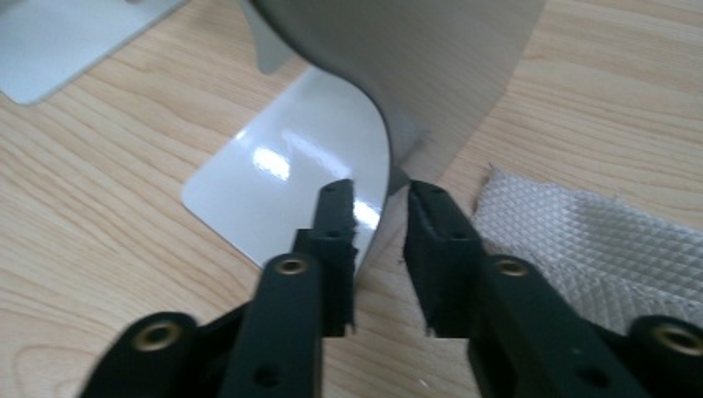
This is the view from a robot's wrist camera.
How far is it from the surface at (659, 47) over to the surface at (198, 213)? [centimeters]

Straight line: 24.0 centimeters.

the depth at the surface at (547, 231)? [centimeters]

13.9 centimeters from the camera.

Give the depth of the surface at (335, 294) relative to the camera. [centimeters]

7.8 centimeters.

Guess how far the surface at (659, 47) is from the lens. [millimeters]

I'd estimate 184 millimeters.

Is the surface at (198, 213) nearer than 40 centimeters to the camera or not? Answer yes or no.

Yes.

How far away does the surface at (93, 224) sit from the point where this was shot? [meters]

I'd say 0.150 meters.

